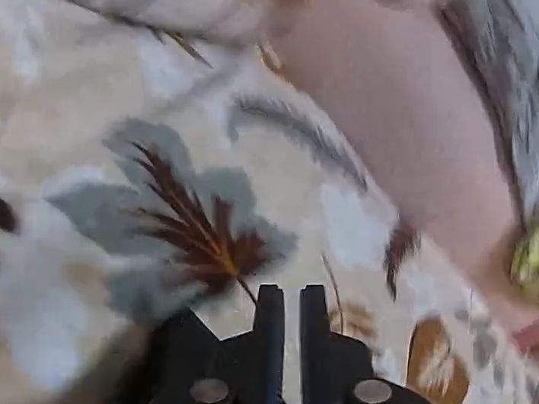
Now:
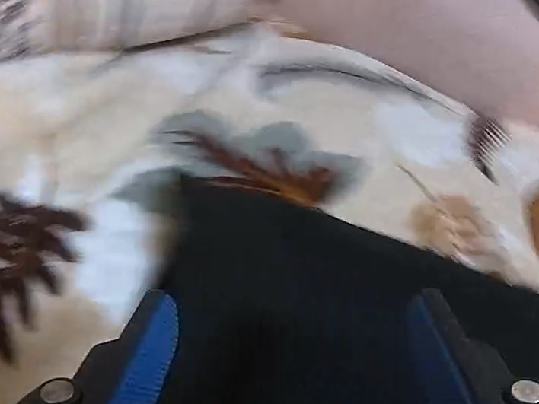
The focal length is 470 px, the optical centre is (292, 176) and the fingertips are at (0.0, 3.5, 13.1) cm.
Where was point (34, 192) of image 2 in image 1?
out of view
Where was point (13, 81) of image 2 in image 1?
out of view
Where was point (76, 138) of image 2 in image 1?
[34, 109]
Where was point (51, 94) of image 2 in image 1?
[28, 46]
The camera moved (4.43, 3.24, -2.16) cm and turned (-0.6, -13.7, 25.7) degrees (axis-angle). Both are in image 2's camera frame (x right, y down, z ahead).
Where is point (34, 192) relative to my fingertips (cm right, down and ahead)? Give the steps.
In image 1: out of view, so can't triangulate
Depth by eye ≈ 20.5 cm
Right of the camera ≈ -12.6 cm
Down from the camera ≈ 0.8 cm
From the fingertips = (right, down, depth) − fingertips = (-12.6, 0.8, 20.5) − (0.0, 3.5, 13.1) = (-12.6, -2.7, 7.4) cm
Between the fingers? no
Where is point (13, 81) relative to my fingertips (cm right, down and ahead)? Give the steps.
In image 1: out of view, so can't triangulate
Depth by eye ≈ 20.9 cm
Right of the camera ≈ -14.4 cm
Down from the camera ≈ -4.9 cm
From the fingertips = (right, down, depth) − fingertips = (-14.4, -4.9, 20.9) − (0.0, 3.5, 13.1) = (-14.4, -8.4, 7.8) cm
Between the fingers? no
